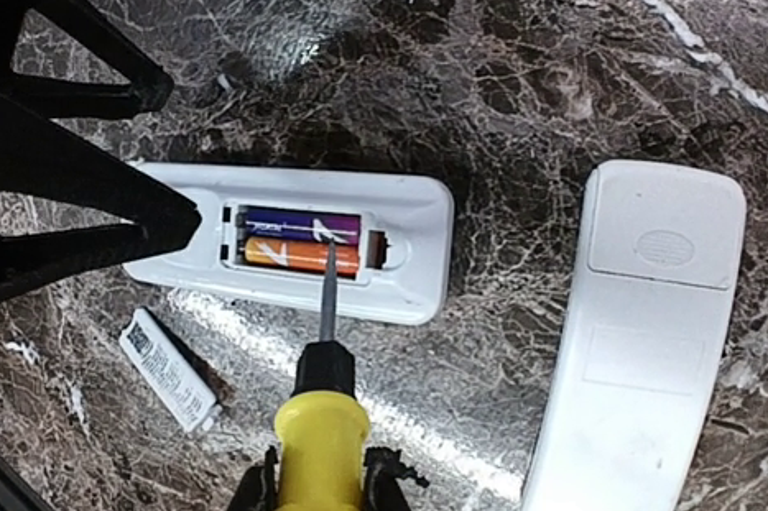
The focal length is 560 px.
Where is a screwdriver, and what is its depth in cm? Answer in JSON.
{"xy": [323, 426], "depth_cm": 9.8}
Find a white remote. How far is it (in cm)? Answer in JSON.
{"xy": [663, 227], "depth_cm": 14.8}
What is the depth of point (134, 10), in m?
0.244
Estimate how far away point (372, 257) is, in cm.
18.0
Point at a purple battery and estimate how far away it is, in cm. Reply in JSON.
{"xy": [283, 224], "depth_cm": 19.3}
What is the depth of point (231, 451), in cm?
22.3
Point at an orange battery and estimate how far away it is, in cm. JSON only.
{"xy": [308, 257], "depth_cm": 19.0}
